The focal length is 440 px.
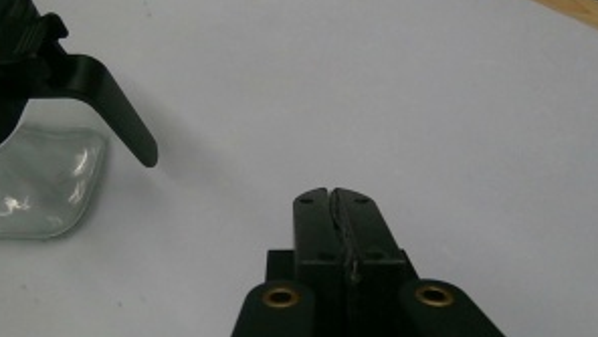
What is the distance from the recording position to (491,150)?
23.3 cm

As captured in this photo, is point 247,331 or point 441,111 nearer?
point 247,331

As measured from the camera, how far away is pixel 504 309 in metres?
0.184

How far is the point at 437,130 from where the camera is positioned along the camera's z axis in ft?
0.788

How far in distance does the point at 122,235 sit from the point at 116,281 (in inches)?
0.91

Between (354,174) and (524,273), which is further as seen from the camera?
(354,174)

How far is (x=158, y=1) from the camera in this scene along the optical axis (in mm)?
305

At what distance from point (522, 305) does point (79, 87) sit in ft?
0.650

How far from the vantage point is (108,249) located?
0.201m

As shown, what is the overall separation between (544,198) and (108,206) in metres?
0.214

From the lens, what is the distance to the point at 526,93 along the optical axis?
10.06 inches

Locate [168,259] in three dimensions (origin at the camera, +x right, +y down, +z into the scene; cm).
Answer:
(-6.0, 4.2, 19.8)

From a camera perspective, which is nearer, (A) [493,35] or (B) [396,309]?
(B) [396,309]

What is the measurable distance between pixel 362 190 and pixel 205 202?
78 millimetres

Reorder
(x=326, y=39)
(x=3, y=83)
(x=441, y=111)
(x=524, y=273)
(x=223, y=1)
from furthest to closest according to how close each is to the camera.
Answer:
(x=223, y=1), (x=326, y=39), (x=441, y=111), (x=524, y=273), (x=3, y=83)

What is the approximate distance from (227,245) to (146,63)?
13.5 cm

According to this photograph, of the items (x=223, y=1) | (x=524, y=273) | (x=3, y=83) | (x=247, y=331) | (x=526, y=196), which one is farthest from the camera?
(x=223, y=1)

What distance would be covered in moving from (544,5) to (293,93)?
0.614ft

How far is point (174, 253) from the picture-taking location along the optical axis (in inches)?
7.85

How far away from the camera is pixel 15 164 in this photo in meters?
0.227

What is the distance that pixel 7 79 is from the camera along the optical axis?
151 millimetres

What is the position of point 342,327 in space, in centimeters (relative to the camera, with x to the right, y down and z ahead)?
(0.8, 2.9, 7.8)

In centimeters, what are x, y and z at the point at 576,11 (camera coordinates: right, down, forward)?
(18.5, -10.5, 30.0)
